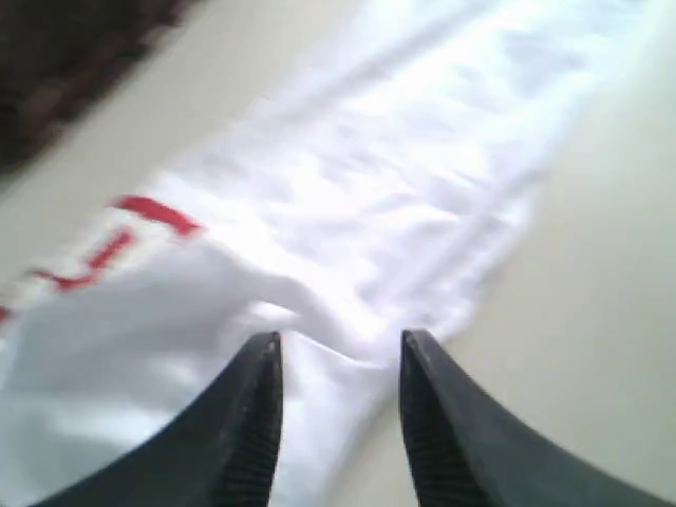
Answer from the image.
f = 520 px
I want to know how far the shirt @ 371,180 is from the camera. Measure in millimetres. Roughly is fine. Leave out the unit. 313
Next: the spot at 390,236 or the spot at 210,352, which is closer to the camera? spot at 210,352
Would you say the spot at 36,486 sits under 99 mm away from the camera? no
